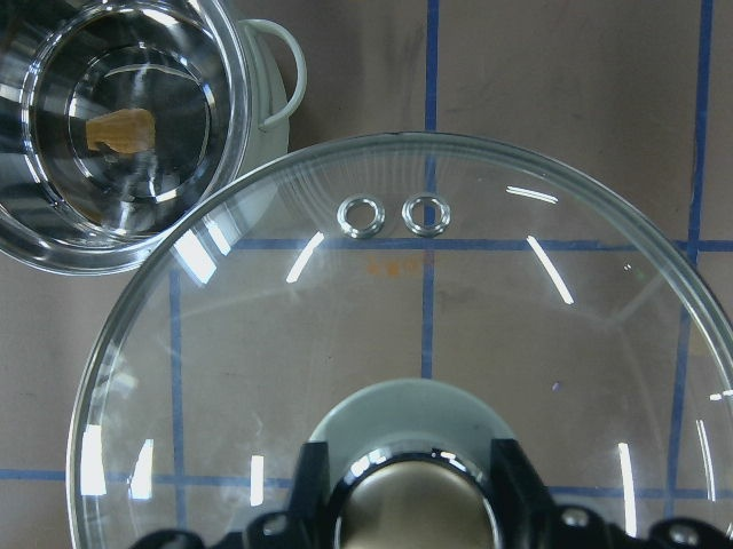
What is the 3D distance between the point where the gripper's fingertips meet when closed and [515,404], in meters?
0.35

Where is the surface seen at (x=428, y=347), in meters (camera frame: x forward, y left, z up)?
(0.482, -0.050, -0.069)

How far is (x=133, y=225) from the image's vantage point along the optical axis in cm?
44.6

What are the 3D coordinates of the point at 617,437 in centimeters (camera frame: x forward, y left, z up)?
(47.6, -22.0, -15.0)

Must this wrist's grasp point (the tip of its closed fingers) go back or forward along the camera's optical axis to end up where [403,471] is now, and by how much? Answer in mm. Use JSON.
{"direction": "back", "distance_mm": 27}

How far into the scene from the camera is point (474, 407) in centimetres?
15.5

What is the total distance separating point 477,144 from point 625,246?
6.6 centimetres

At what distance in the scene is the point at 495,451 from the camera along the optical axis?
147 mm

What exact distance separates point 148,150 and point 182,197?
0.05m

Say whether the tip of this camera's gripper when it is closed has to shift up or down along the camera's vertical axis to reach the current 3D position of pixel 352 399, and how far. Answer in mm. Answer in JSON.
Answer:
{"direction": "up", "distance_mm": 21}

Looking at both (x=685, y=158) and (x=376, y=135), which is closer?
(x=376, y=135)

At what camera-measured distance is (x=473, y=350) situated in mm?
486

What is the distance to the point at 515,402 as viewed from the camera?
488mm

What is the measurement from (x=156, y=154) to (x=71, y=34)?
0.11 meters

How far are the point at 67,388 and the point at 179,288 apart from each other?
402mm

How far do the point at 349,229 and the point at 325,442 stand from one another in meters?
0.10

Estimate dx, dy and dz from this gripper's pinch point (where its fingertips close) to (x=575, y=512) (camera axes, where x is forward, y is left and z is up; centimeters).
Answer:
(-4.9, -3.2, 0.9)

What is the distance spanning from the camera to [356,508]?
0.13 m

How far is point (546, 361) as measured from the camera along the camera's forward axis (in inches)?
19.83

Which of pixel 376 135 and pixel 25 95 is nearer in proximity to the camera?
pixel 376 135

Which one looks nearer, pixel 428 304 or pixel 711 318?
pixel 711 318

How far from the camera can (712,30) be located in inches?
17.86

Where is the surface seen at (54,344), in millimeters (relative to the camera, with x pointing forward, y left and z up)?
(519, 314, -73)

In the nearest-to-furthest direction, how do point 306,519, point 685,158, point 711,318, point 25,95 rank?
point 306,519
point 711,318
point 25,95
point 685,158

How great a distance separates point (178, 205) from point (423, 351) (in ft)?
0.81

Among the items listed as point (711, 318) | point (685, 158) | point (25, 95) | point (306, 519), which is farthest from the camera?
point (685, 158)

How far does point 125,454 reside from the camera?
0.20m
